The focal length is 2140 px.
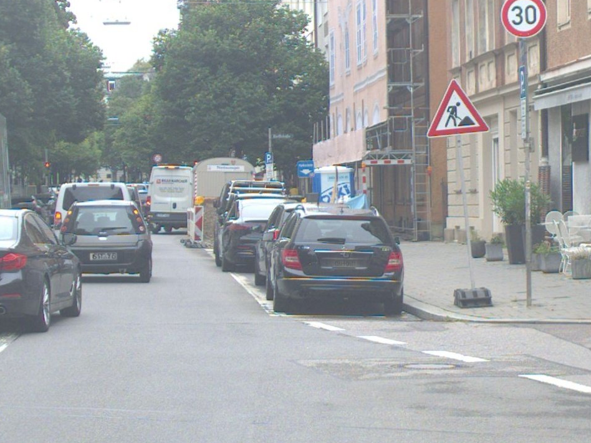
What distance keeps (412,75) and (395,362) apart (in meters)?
54.2

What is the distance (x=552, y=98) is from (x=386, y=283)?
1972 centimetres

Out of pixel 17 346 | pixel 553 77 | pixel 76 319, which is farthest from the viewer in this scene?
pixel 553 77

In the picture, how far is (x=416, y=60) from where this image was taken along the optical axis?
236 feet

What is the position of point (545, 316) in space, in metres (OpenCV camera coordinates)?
(3.09, 1.17, 26.38)

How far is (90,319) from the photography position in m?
27.0

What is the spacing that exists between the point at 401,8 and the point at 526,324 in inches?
1570

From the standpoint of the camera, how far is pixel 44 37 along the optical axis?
76.5 metres

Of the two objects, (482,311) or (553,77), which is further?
(553,77)

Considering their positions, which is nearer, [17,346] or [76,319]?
[17,346]

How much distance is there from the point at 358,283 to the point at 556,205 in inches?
457

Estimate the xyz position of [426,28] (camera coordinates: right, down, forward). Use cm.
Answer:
(432, -632, 7032)

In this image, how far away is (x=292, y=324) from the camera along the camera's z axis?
2591 centimetres

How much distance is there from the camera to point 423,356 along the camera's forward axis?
20332 mm

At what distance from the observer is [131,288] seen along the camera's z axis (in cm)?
3492

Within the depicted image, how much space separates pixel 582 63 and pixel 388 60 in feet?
79.8

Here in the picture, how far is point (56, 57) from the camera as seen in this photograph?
7374 cm

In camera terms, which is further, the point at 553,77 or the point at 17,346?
the point at 553,77

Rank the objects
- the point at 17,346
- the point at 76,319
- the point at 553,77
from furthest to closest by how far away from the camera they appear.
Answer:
1. the point at 553,77
2. the point at 76,319
3. the point at 17,346

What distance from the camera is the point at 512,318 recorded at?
1050 inches

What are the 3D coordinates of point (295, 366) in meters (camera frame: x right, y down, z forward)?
(0.00, 1.31, 19.40)

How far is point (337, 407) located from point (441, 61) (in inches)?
2042

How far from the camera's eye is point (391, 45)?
67.4 meters
